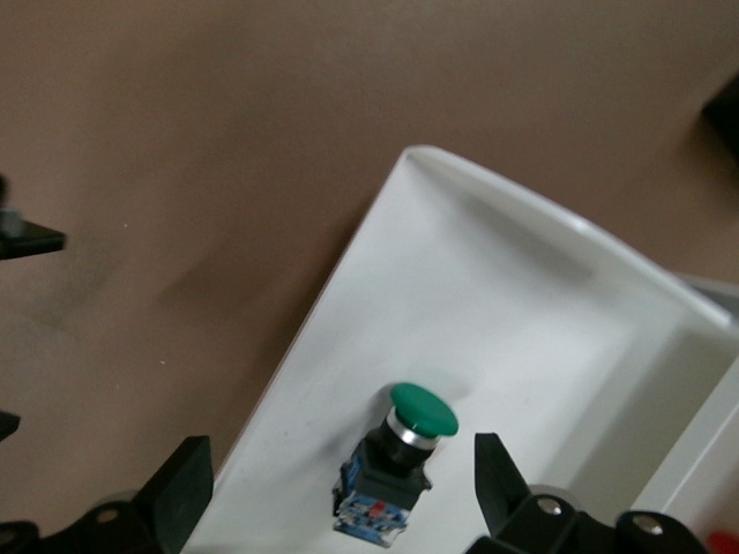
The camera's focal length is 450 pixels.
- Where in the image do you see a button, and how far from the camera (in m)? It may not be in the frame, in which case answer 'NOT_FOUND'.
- (398, 468), 0.22 m
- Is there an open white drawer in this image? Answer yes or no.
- Yes
